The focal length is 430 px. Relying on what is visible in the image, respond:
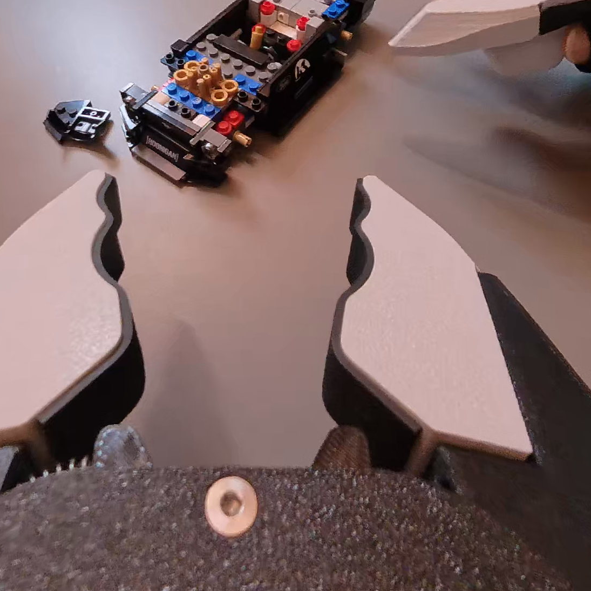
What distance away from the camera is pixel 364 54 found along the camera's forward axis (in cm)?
24.0

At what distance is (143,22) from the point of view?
239 mm

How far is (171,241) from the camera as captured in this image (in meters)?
0.190

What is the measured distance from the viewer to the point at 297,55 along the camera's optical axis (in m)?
0.199

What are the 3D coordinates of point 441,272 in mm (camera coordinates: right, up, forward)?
(29, 6, 94)

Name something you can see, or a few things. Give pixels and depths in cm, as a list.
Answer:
- partly built black lego car [254,59]: 19.6 cm

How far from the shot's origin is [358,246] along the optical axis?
0.102 metres

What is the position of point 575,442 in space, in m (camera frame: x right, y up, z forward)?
(0.037, -0.018, 0.071)

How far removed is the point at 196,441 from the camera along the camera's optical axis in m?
0.165

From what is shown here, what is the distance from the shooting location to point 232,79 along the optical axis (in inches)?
7.73

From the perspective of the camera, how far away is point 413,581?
53 mm
